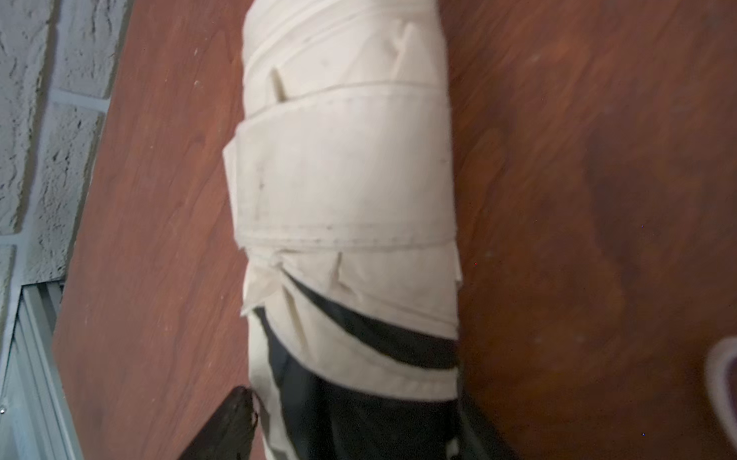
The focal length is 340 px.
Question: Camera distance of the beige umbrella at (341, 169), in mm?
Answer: 68 mm or so.

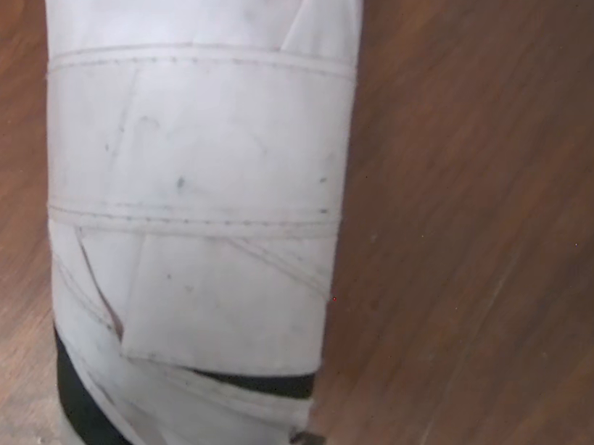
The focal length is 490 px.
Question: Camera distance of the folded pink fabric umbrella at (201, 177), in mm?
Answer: 83 mm or so.

